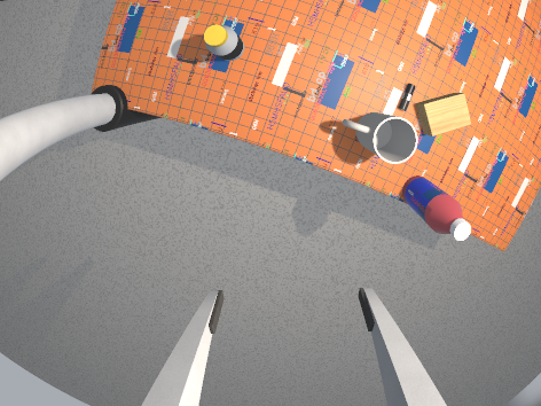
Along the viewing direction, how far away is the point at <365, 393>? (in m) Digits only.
2.18
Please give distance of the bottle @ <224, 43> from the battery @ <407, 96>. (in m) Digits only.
0.31
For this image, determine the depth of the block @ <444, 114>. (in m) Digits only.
0.40
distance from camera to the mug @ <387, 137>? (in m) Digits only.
0.46
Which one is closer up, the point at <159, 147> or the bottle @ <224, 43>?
bottle @ <224, 43>
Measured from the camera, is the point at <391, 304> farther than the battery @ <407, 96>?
yes
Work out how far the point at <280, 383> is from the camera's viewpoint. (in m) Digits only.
2.14
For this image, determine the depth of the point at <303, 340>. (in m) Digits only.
1.91
